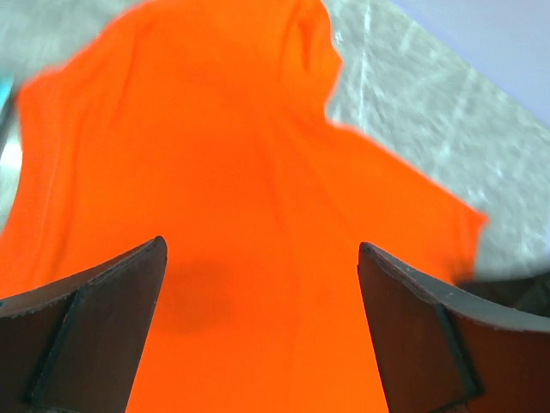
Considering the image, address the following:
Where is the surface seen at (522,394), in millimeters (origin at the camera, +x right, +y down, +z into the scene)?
(41, 30, 55)

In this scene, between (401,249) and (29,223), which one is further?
(401,249)

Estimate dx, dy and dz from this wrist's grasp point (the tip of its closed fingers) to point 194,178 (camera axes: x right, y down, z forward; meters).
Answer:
(-0.070, -0.047, 0.173)

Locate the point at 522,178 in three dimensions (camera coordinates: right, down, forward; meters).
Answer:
(0.473, -0.057, 0.633)

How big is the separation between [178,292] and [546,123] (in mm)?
773

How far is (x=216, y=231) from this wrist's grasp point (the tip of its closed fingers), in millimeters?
192

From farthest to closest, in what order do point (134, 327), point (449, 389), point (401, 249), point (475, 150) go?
1. point (475, 150)
2. point (401, 249)
3. point (134, 327)
4. point (449, 389)

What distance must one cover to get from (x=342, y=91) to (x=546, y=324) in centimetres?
38.7

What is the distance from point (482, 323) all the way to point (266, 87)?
331 mm

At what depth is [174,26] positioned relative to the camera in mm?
308

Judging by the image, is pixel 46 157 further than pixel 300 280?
No

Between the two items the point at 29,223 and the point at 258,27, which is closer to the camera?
the point at 29,223

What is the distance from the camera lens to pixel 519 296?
35.0cm

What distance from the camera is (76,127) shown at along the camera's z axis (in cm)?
27.1

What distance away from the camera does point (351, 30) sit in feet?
1.368

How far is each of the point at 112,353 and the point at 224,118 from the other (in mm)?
268

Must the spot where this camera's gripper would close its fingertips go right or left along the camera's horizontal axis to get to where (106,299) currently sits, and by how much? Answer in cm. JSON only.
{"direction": "left", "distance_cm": 4.3}

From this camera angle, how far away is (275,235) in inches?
14.37

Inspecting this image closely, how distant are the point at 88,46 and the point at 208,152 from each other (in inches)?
5.17

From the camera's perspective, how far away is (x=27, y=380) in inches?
2.69

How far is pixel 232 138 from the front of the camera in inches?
13.36

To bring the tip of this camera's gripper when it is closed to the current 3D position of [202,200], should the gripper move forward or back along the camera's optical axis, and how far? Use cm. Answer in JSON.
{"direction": "forward", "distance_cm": 17.7}

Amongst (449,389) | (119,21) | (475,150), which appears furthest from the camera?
(475,150)

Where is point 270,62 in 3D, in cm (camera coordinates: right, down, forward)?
(-0.4, -15.5, 35.6)

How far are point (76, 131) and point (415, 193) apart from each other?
0.420 metres

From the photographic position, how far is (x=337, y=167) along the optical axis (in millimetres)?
405

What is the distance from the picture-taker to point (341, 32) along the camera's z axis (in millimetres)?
408
